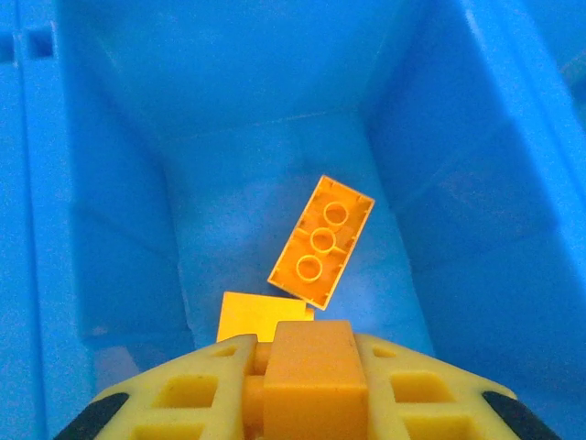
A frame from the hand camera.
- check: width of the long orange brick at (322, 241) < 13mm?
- no
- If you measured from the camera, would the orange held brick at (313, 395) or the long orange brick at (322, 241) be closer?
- the orange held brick
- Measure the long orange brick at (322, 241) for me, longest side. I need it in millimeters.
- 61mm
